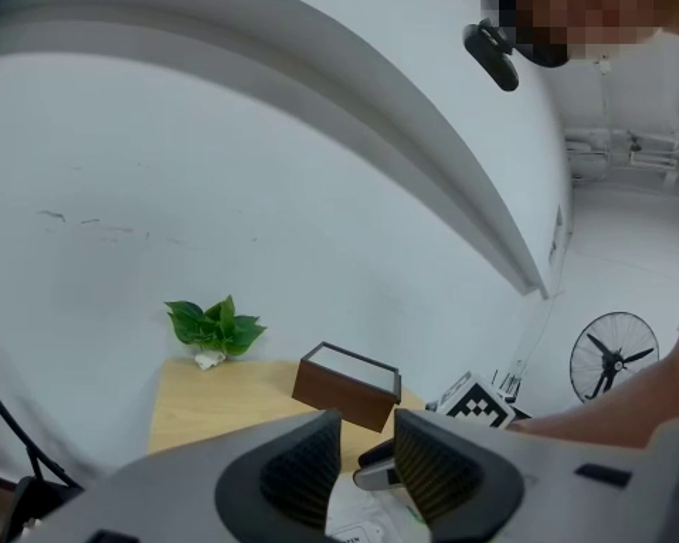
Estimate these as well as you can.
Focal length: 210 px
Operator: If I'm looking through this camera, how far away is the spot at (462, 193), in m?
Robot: About 0.811 m from the camera.
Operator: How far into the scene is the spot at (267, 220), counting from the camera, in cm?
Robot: It's about 49.3 cm away.
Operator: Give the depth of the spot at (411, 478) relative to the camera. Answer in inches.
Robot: 2.4 in from the camera.
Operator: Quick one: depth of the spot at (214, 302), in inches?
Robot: Roughly 18.2 in from the viewpoint.
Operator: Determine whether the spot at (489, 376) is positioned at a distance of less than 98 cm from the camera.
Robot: No.
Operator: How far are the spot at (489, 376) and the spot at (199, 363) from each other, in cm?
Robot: I get 215.0 cm.
